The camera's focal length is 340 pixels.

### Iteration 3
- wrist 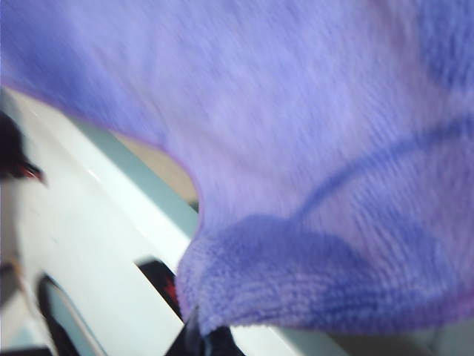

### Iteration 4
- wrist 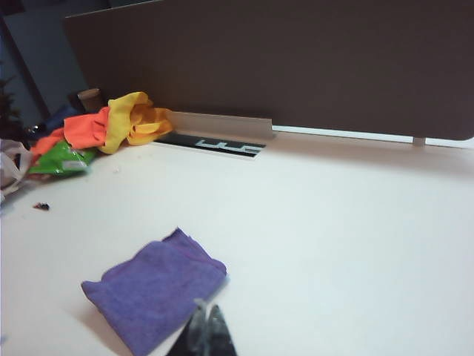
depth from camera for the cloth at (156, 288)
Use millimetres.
474
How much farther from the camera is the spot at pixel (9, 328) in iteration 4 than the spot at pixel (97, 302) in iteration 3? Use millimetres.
165
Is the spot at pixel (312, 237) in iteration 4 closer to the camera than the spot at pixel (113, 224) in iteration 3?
No.
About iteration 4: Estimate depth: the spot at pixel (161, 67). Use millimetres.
925
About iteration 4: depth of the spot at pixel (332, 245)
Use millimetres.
496
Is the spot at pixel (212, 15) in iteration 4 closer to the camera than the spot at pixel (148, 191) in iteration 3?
No.
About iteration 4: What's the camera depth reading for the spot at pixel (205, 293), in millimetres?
442
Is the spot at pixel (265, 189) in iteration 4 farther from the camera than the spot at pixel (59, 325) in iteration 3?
Yes.
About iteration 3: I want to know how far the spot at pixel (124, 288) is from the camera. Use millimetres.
264
